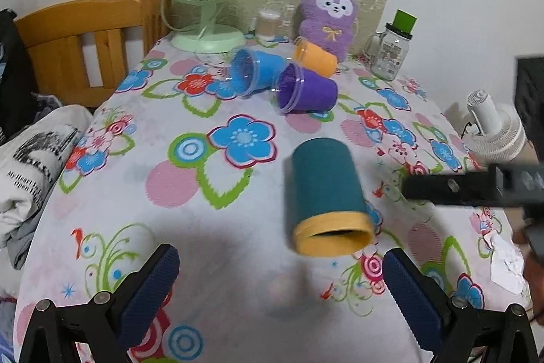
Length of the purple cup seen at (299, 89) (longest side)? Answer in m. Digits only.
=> 0.098
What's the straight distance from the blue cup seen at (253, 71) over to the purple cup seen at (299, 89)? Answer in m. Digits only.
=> 0.088
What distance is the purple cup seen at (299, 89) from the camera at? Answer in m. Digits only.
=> 0.302
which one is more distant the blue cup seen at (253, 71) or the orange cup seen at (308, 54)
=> orange cup
